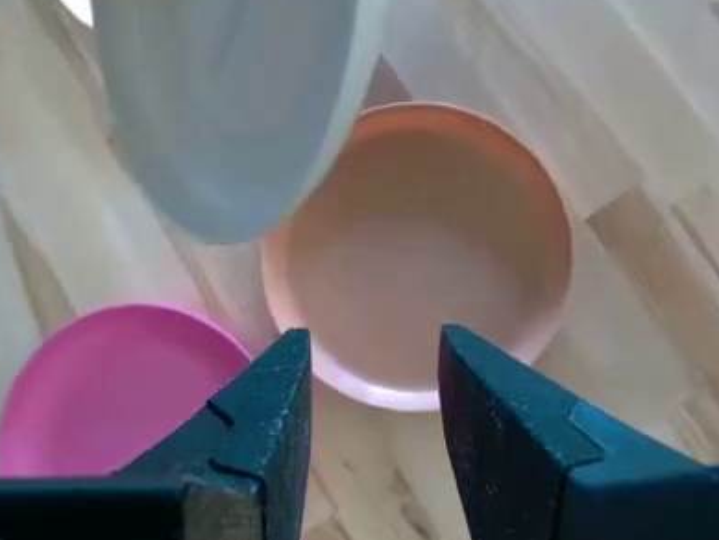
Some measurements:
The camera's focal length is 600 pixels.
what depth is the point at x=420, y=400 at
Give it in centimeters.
36.8 cm
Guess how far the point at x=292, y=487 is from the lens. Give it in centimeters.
7.8 cm
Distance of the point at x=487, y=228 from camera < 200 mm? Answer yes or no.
no
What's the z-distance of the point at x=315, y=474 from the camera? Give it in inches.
14.9 in
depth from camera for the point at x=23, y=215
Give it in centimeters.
41.2 cm
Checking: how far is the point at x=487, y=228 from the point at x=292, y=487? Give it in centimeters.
31.6 cm
